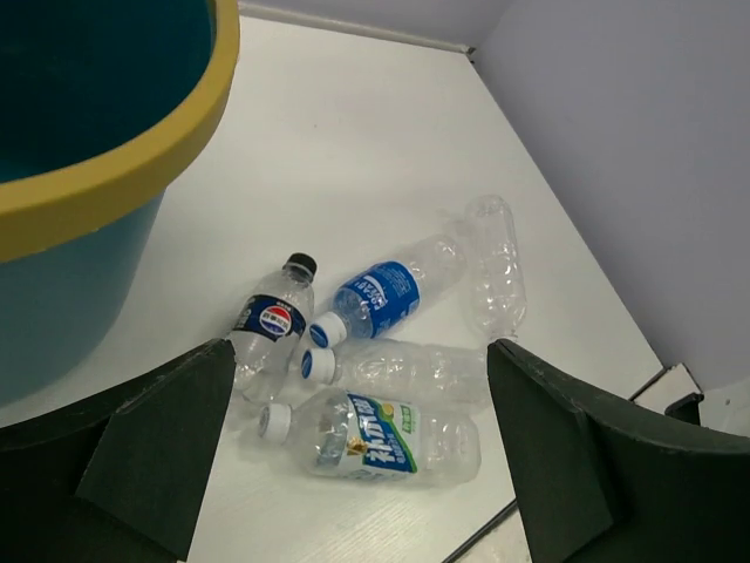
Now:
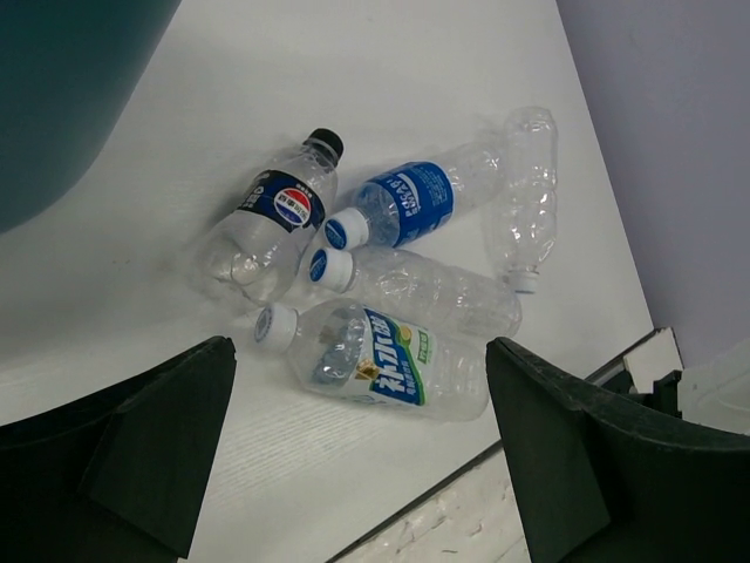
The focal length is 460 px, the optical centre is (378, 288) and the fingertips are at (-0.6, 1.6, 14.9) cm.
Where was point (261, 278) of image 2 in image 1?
[257, 383]
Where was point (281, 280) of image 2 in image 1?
[274, 382]
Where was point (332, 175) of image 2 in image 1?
[307, 289]
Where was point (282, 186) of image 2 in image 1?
[265, 306]
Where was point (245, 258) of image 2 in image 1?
[241, 369]
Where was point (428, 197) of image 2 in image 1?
[392, 291]
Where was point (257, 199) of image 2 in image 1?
[246, 320]
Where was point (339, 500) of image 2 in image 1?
out of view
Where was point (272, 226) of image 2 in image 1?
[261, 339]
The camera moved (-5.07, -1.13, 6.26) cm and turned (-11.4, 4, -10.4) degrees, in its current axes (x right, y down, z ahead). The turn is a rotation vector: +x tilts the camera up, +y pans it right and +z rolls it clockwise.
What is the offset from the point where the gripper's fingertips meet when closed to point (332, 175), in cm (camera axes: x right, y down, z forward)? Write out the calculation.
In image 1: (307, 289)
Lens distortion: small
Without the rotation = (307, 289) rotated by (11.4, -4, 10.4) degrees = (281, 180)
Parallax in x = 281 - 332 = -51 px
Pixels from centre = 281 - 378 = -97 px
Depth = (focal length * move right - pixels from centre * move ahead) / parallax = (460 * (-5.07) - (-97) * 6.26) / (-51) = (-2332.2 - (-607.22)) / (-51) = -1724.98 / (-51) = 33.8 cm
Right of the camera = (x - centre x) * depth / focal length = (332 - 378) * 33.8 / 460 = -3.4 cm
Down from the camera = (y - centre y) * depth / focal length = (175 - 288) * 33.8 / 460 = -8.3 cm
From the fingertips = (right, down, depth) - fingertips = (-3.4, -8.3, 33.8) - (-0.6, 1.6, 14.9) = (-2.8, -9.9, 18.9) cm
Between the fingers? no
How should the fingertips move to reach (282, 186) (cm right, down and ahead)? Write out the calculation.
In image 1: (265, 306)
Lens distortion: small
Without the rotation = (265, 306) rotated by (11.4, -4, 10.4) degrees = (235, 189)
Parallax in x = 235 - 282 = -47 px
Pixels from centre = 235 - 378 = -143 px
Depth = (focal length * move right - pixels from centre * move ahead) / parallax = (460 * (-5.07) - (-143) * 6.26) / (-47) = (-2332.2 - (-895.18)) / (-47) = -1437.02 / (-47) = 30.6 cm
Right of the camera = (x - centre x) * depth / focal length = (282 - 378) * 30.6 / 460 = -6.4 cm
Down from the camera = (y - centre y) * depth / focal length = (186 - 288) * 30.6 / 460 = -6.8 cm
From the fingertips = (right, down, depth) - fingertips = (-6.4, -6.8, 30.6) - (-0.6, 1.6, 14.9) = (-5.8, -8.4, 15.7) cm
Between the fingers? no
